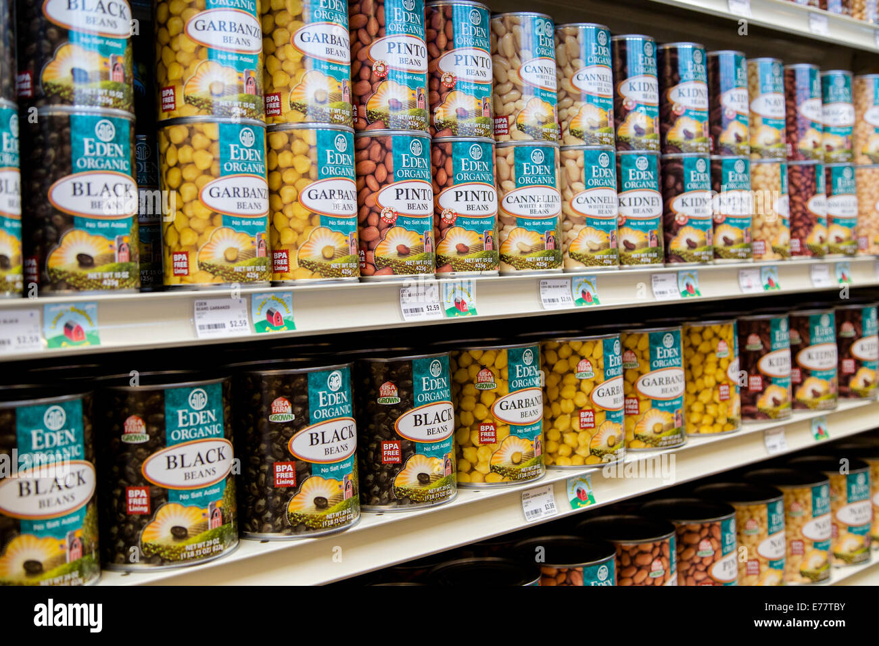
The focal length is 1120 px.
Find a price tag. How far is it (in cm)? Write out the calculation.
Location: (220, 317)
Opposite edges: (194, 317), (249, 319)
Size in the image = √((249 − 194)² + (319 − 317)²) = 55 px
Actual size ≈ 3.8 cm
Depth = focal length × actual size / size in the image = 1120 × 3.8 / 55 = 77.4 cm
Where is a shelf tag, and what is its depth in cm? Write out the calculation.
Location: (71, 325)
Opposite edges: (43, 325), (97, 324)
Size in the image = √((97 − 43)² + (325 − 324)²) = 54 px
Actual size ≈ 3.5 cm
Depth = focal length × actual size / size in the image = 1120 × 3.5 / 54 = 72.6 cm
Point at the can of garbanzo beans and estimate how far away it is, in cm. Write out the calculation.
Location: (498, 414)
Opposite edges: (497, 345), (498, 484)
Size in the image = √((498 − 497)² + (484 − 345)²) = 139 px
Actual size ≈ 11.8 cm
Depth = focal length × actual size / size in the image = 1120 × 11.8 / 139 = 95.1 cm
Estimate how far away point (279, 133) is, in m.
0.840
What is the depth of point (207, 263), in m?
0.792
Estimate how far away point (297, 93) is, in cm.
83.8
